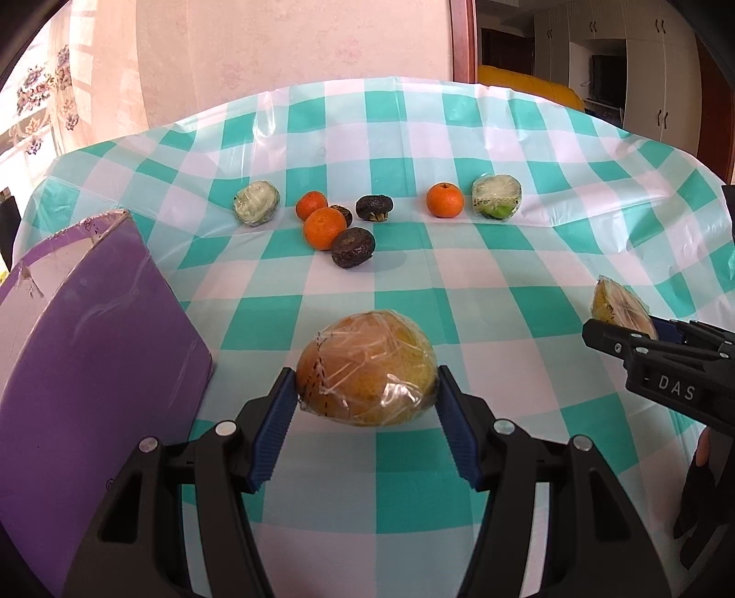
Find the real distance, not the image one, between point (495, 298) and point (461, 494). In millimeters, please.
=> ~150 mm.
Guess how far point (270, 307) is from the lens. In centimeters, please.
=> ~21.8 cm.
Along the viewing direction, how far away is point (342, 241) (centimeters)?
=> ~24.0 cm.
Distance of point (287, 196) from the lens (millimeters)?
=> ~347 mm.
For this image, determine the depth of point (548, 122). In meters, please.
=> ~0.306 m.
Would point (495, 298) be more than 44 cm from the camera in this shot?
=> Nope.
